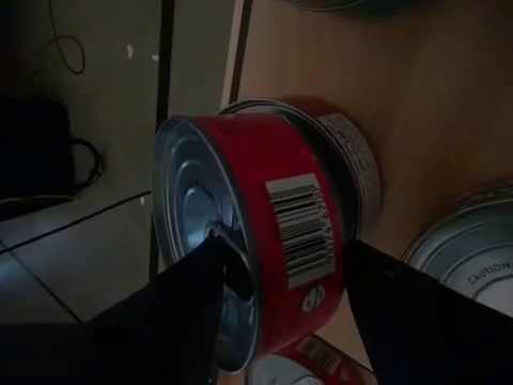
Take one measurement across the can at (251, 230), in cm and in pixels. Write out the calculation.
Real span ≈ 7.0 cm
Endpoints: (194, 117), (304, 334)
Apparent span = sqrt((304 - 194)^2 + (334 - 117)^2) = 243 px
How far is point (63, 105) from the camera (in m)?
1.967
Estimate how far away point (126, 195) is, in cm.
187.4
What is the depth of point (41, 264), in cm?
295.8
